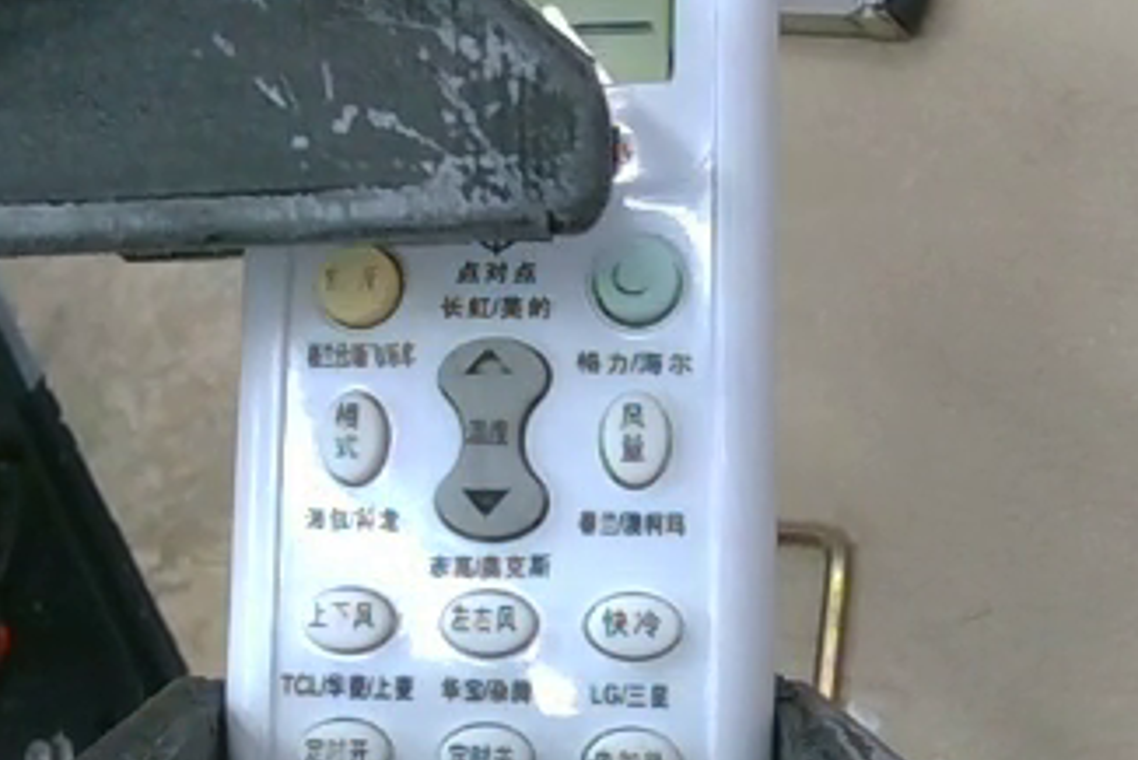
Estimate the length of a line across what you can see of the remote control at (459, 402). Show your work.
True size ≈ 4.6 cm
Opposite edges: (242, 400), (767, 405)
Apparent size = sqrt((767 - 242)^2 + (405 - 400)^2) = 525 px
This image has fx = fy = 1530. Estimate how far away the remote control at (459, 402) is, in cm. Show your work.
Depth = focal length * true size / apparent size = 1530 * 4.6 / 525 = 13.4 cm
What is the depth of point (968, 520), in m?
0.26
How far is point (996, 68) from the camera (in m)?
0.28
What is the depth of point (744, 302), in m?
0.13
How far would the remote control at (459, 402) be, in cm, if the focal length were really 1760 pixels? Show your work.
Depth = focal length * true size / apparent size = 1760 * 4.6 / 525 = 15.4 cm
